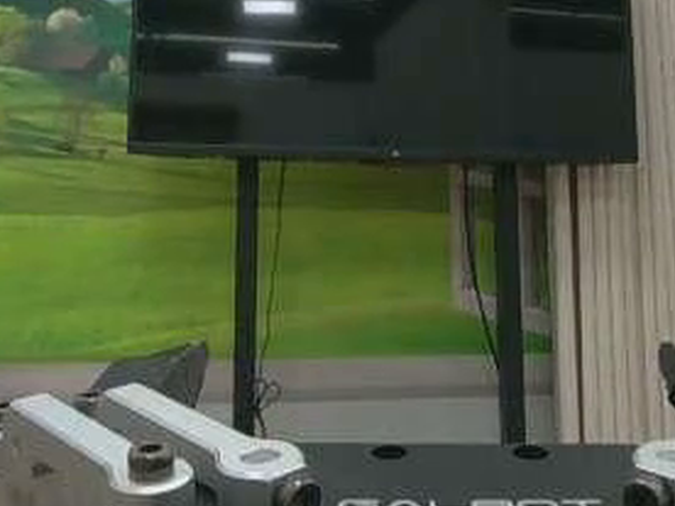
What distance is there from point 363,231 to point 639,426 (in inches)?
25.83

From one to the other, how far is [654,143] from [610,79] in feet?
0.62

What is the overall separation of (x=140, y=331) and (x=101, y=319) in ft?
0.26

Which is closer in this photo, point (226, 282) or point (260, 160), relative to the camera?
point (260, 160)

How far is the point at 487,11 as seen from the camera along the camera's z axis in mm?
1760

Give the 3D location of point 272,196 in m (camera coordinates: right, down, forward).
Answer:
(-0.130, -0.116, 1.943)

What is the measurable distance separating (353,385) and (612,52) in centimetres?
82.7

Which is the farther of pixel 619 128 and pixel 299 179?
pixel 299 179

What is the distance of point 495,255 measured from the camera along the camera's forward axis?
1893 mm

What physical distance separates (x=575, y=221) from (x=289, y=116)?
0.62 meters

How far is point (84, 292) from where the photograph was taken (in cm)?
190.0

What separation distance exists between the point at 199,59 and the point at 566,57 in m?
0.69

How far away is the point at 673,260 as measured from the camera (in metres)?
1.88

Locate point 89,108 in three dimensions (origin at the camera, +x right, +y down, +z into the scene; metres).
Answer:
(-0.494, -0.290, 1.918)

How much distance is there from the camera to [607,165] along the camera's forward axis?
187.9 centimetres

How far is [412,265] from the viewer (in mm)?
1965

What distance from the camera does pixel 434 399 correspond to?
1.96 meters

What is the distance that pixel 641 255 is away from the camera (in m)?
1.88

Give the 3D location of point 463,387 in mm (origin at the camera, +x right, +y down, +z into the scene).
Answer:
(255, 268, 1963)

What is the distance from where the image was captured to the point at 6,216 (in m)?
1.89

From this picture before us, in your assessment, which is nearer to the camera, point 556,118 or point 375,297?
point 556,118
